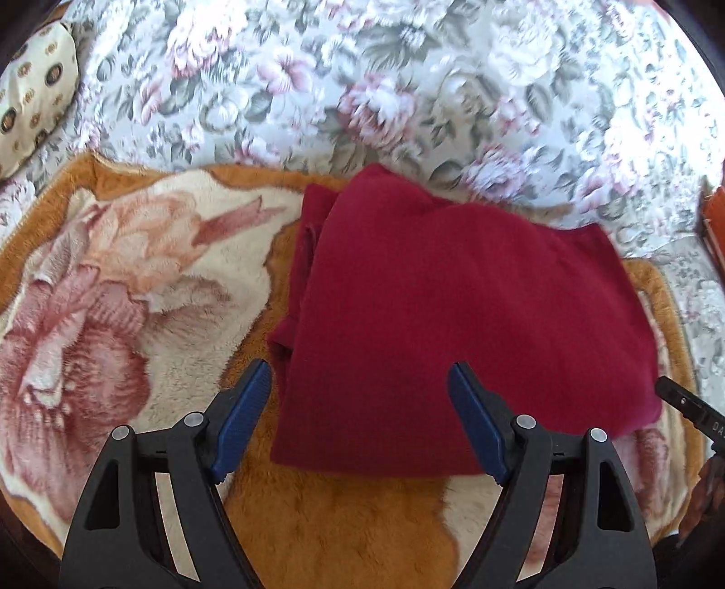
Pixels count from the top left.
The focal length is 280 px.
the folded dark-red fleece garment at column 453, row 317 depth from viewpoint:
16.4 centimetres
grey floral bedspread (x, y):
column 362, row 90
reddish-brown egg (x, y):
Not in frame
